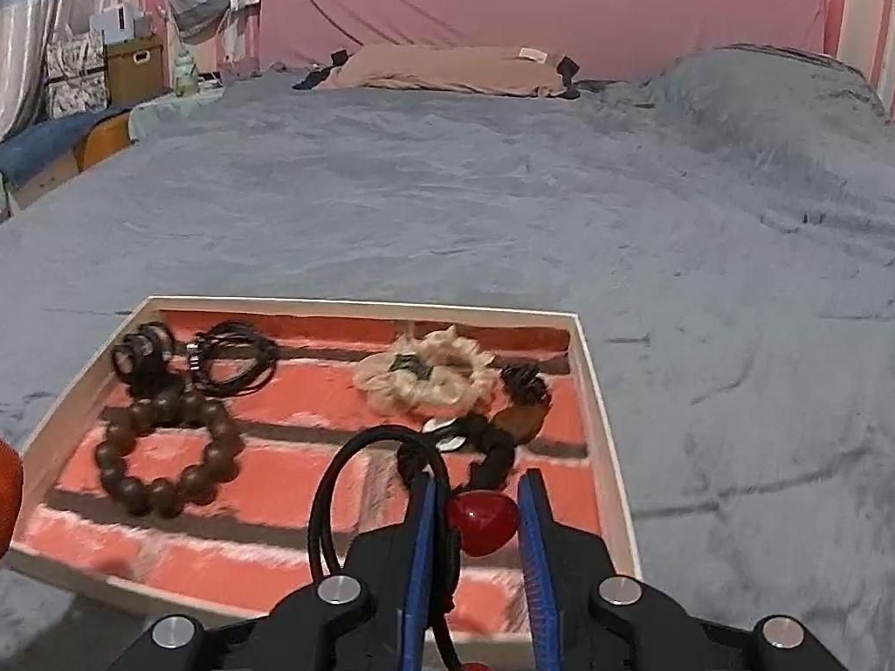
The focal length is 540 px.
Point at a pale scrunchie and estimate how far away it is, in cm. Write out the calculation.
Pixel: (463, 377)
Edges: (358, 389), (490, 365)
Apparent size = √((490 − 358)² + (389 − 365)²) = 134 px
Physical size ≈ 8.4 cm
Distance = focal length × physical size ÷ apparent size = 540 × 8.4 ÷ 134 = 33.9 cm
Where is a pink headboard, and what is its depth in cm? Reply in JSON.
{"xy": [618, 6], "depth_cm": 144.3}
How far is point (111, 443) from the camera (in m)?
0.271
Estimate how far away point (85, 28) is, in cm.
147.9
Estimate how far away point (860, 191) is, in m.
0.581
